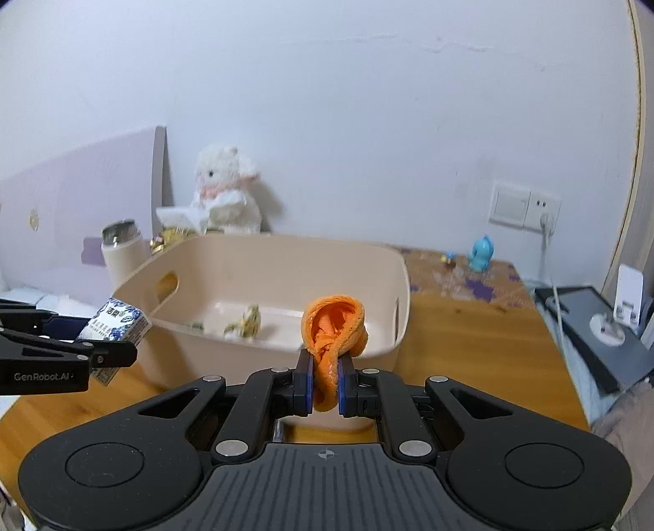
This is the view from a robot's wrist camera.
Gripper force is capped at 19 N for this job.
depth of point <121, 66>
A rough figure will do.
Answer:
606 mm or so.
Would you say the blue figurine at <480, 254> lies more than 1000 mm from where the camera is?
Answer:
no
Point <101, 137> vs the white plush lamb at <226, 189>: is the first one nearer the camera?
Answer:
no
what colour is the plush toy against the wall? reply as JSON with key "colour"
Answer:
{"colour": "white"}
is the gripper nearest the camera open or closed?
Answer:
closed on an item
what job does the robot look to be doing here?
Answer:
putting items into a bin
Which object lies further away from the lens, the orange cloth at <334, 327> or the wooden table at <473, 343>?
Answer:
the wooden table
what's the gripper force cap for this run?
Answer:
The gripper force cap is 19 N.
